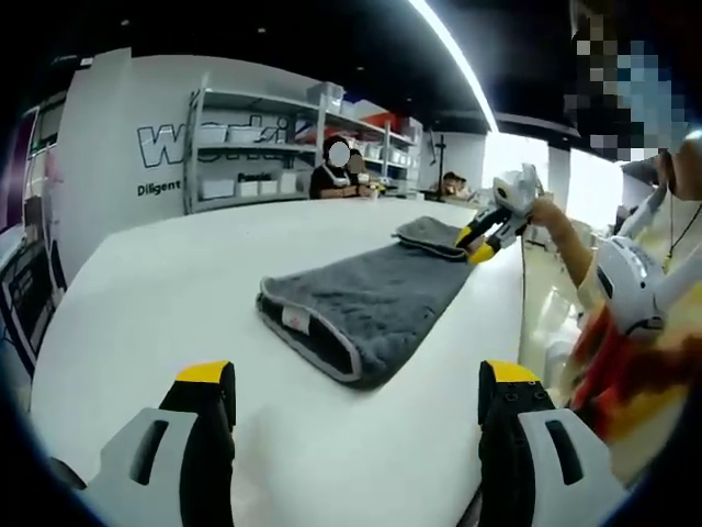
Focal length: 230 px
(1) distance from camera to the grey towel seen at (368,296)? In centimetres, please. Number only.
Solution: 24.4
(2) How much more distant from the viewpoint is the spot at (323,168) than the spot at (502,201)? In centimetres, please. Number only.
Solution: 139.9
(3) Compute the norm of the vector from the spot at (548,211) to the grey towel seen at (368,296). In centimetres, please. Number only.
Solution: 38.9
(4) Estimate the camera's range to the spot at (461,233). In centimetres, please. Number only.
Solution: 41.5
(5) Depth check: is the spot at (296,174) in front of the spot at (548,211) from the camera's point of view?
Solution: Nope.
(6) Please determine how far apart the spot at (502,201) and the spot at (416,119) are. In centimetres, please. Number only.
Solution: 561.4
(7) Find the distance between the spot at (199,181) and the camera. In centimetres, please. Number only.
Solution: 194.9
